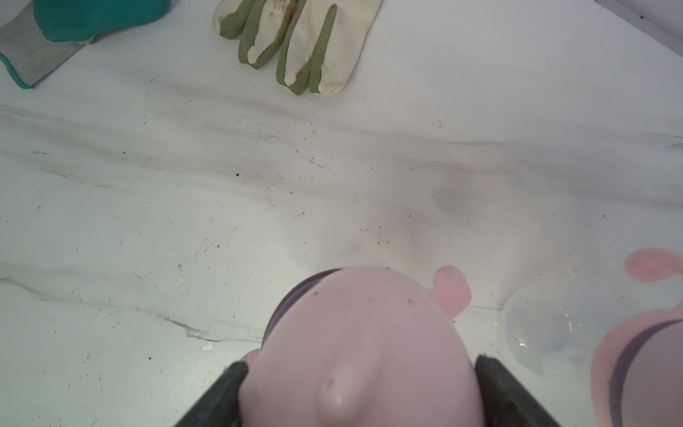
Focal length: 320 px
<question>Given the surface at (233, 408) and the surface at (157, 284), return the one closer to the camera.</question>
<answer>surface at (233, 408)</answer>
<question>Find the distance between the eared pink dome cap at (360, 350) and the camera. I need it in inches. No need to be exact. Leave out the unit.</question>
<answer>3</answer>
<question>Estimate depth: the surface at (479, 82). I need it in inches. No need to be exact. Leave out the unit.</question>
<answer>11</answer>
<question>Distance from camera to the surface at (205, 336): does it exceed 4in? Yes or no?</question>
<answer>Yes</answer>
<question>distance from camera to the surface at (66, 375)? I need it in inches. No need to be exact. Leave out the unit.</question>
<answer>11</answer>
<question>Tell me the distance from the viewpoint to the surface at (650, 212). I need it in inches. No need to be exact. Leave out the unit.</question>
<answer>10</answer>
